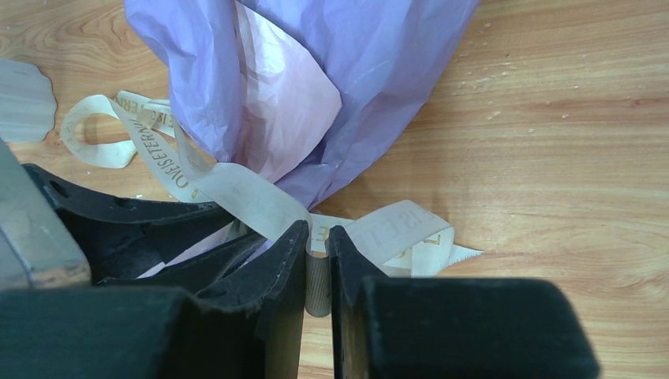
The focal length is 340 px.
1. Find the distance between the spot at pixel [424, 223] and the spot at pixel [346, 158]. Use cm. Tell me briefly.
It comes to 5.7 cm.
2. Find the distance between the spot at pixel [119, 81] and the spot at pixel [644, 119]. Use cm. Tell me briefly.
It comes to 39.7 cm.
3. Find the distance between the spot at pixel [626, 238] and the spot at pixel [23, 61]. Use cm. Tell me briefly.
It comes to 54.7 cm.
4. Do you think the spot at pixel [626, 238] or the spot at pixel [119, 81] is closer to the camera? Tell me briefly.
The nearer one is the spot at pixel [626, 238].
